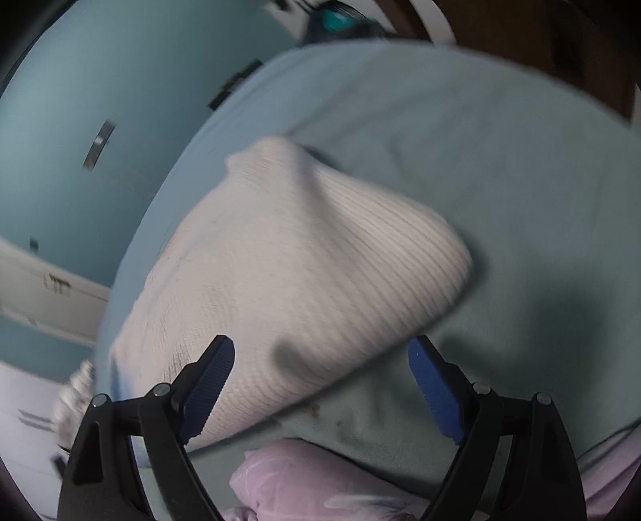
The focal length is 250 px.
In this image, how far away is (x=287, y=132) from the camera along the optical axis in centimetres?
28.2

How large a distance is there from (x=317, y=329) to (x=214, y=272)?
122mm

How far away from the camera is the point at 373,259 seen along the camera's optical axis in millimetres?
132

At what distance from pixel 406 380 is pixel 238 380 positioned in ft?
0.342

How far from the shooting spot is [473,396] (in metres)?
0.062

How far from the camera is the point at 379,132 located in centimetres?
20.1

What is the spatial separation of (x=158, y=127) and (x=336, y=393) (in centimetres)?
173.2

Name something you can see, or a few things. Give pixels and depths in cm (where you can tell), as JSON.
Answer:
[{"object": "teal wall", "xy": [80, 120]}, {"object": "pale pink cloth", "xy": [321, 485]}, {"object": "sweater", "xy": [289, 289], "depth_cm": 14.3}]

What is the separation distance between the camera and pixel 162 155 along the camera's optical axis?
1.232m

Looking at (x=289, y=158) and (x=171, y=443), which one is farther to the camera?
(x=289, y=158)

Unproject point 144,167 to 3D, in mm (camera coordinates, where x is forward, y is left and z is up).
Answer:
(1200, 1204, 638)

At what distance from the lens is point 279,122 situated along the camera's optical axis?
308 millimetres

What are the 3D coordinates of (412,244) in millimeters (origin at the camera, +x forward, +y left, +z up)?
(125, -45, 10)

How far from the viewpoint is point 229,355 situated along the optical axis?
10.7 cm

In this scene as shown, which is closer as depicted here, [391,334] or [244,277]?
[391,334]

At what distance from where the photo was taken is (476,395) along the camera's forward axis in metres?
0.062

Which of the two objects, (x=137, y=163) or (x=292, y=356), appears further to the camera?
(x=137, y=163)

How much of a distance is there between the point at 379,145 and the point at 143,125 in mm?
1662
